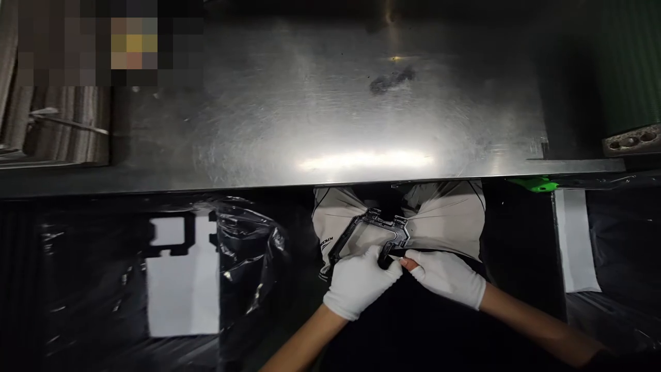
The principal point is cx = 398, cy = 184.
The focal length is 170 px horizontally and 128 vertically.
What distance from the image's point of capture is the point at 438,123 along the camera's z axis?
0.286 meters

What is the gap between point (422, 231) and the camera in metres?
0.414

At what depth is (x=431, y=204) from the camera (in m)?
0.443

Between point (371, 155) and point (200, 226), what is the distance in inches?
24.78

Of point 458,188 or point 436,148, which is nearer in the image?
point 436,148

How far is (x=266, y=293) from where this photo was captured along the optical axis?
37.0cm

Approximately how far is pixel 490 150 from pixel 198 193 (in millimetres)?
611

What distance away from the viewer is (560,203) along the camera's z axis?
0.616 m

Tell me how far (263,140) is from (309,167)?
0.317 feet

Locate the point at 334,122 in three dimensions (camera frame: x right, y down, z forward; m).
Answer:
(-0.106, -0.137, 0.280)

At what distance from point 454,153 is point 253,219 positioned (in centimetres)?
47.5

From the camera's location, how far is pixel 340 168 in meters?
0.273

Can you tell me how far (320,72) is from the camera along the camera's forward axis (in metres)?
0.287

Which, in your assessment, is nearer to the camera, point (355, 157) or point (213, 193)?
point (355, 157)

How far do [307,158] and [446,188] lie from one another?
0.316m

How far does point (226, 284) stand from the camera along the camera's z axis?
362 mm

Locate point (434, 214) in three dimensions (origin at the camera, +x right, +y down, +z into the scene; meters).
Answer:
(0.093, 0.099, 0.427)

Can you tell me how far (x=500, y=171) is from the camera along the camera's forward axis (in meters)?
0.290

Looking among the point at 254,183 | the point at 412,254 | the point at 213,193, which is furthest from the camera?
the point at 213,193

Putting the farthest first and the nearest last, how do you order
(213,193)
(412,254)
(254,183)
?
(213,193), (412,254), (254,183)

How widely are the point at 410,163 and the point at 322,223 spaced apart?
34.9 centimetres

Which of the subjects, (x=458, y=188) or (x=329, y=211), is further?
(x=329, y=211)

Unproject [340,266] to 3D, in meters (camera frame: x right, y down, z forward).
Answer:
(-0.103, 0.193, 0.302)
